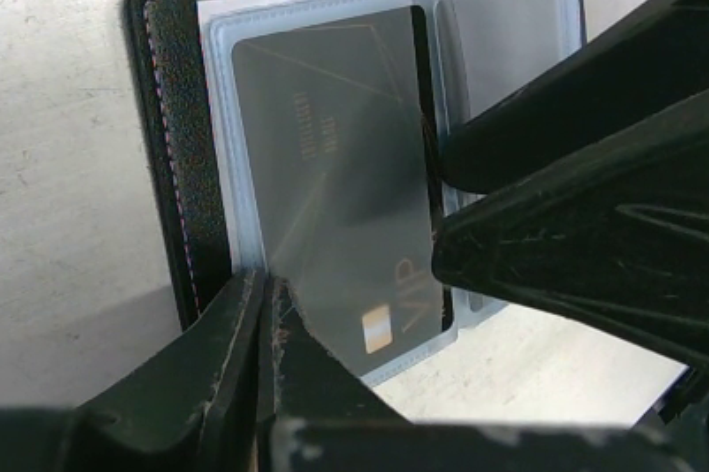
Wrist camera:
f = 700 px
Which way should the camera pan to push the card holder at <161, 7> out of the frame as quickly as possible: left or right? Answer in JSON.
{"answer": "right"}
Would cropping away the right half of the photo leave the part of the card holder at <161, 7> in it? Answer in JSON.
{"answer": "yes"}
